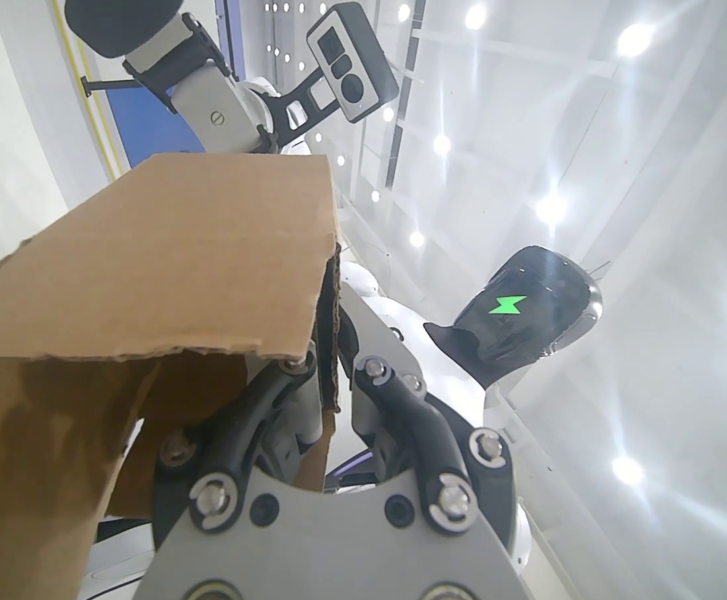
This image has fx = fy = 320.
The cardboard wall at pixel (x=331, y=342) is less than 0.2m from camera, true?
Yes
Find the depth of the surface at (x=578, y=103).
3.51m
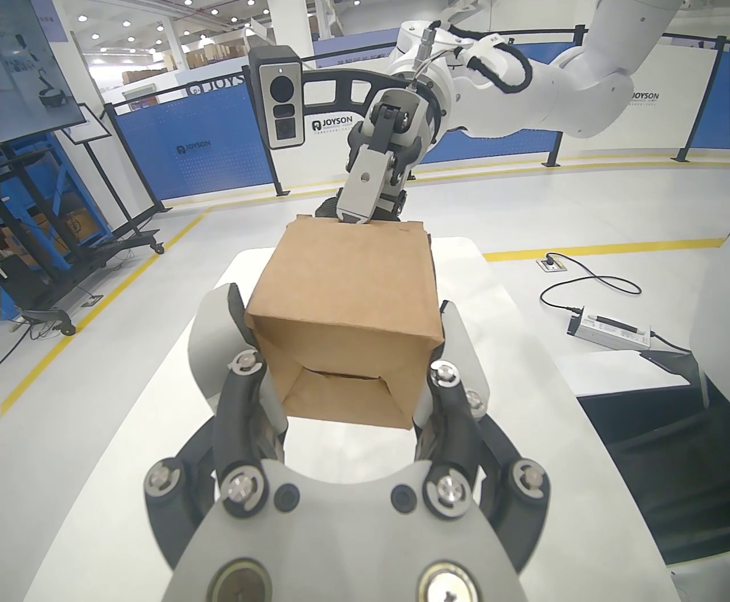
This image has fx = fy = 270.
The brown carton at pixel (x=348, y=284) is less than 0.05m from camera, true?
No
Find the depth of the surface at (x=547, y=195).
2.17m
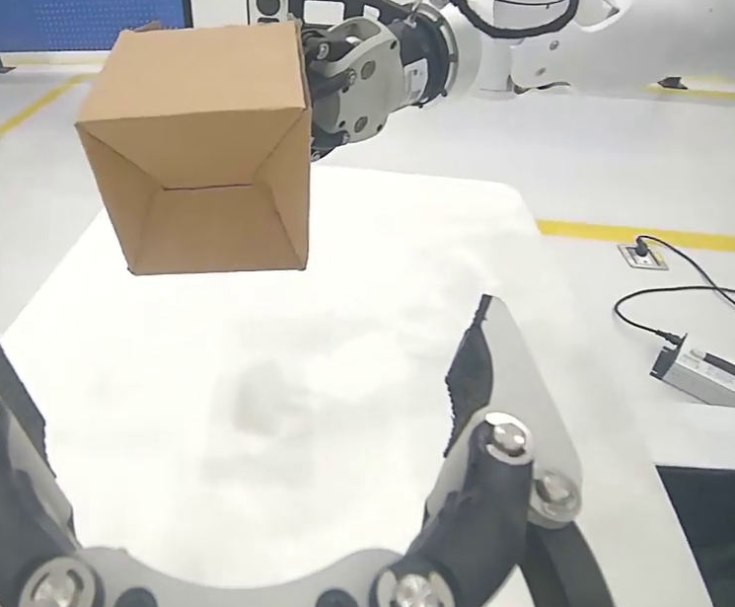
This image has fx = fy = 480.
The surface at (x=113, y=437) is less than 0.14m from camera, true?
No
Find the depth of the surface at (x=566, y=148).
2.36m
